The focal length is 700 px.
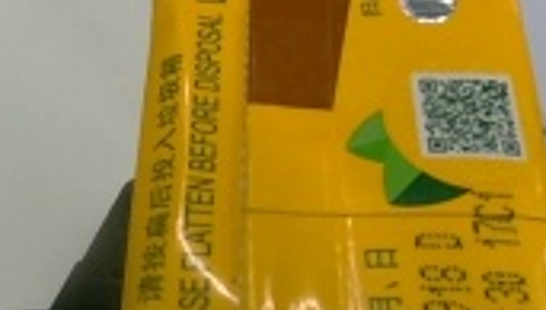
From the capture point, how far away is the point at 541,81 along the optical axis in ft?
1.02

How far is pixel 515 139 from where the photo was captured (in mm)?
78

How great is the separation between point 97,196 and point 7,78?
0.08m

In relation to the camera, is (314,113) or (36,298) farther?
(36,298)

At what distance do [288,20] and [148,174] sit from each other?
0.085 ft

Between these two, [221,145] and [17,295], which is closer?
[221,145]

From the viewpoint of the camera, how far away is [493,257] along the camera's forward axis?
0.235 ft

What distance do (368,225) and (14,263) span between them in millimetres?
244

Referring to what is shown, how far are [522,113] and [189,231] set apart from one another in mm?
40

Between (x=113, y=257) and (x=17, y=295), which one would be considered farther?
(x=17, y=295)

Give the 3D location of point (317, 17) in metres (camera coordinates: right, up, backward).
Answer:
(0.006, 0.017, -0.088)

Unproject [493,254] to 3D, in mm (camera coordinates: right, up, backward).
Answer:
(23, -10, -72)

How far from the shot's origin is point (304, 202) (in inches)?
2.98

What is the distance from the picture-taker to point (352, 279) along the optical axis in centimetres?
7.1

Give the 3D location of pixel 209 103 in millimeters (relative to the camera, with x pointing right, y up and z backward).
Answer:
(-7, 6, -83)

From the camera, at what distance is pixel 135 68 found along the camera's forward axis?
322 millimetres

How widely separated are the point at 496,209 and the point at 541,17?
11.04 inches

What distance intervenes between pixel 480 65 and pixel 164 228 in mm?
42

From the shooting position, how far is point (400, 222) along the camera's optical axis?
2.92 inches

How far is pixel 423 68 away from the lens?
0.08 m

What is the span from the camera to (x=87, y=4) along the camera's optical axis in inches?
13.39
